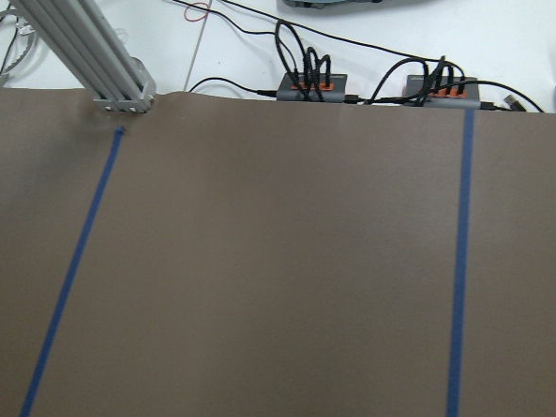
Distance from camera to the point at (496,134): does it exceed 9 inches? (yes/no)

yes

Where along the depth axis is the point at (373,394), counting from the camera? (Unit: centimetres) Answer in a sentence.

The point at (373,394) sits 39 centimetres from the camera.

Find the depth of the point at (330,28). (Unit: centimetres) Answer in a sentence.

Seen from the camera, the point at (330,28) lies at a depth of 68 centimetres.

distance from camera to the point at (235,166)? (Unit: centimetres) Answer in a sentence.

The camera sees the point at (235,166) at a depth of 49 centimetres.

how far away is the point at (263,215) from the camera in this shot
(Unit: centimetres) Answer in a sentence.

The point at (263,215) is at a depth of 46 centimetres.

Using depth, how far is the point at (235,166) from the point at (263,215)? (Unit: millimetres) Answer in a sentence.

The segment joining the point at (235,166) and the point at (263,215) has a length of 70 millimetres.

